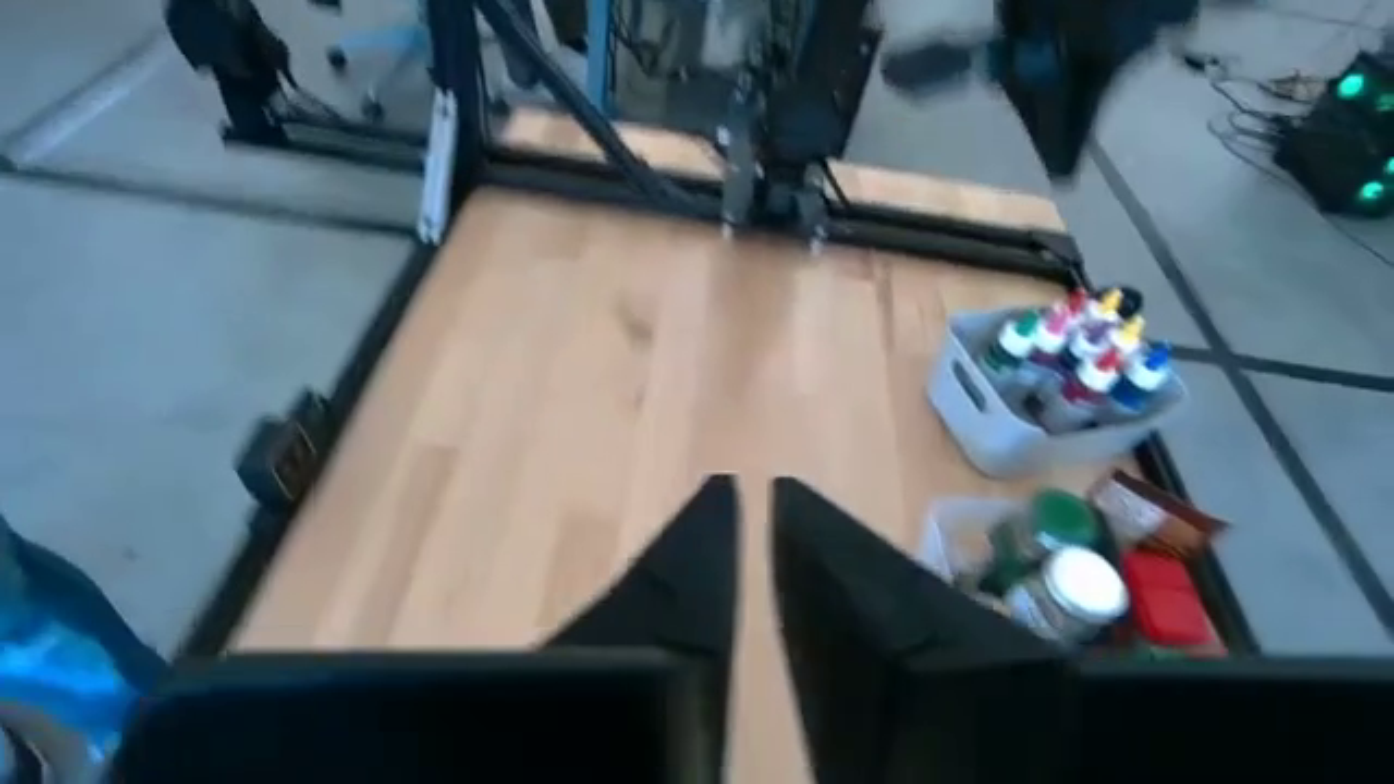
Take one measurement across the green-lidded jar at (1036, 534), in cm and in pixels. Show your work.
True span ≈ 7.4 cm
Endpoints: (992, 558), (1089, 507)
Span in pixels = sqrt((1089 - 992)^2 + (558 - 507)^2) = 110 px
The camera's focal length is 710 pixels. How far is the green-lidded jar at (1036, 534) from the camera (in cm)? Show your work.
Depth = focal length * true span / span in pixels = 710 * 7.4 / 110 = 47.8 cm
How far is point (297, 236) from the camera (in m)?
1.963
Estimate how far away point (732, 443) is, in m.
0.625
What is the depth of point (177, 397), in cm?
155.5
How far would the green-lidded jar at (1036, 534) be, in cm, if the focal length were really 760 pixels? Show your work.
Depth = focal length * true span / span in pixels = 760 * 7.4 / 110 = 51.1 cm
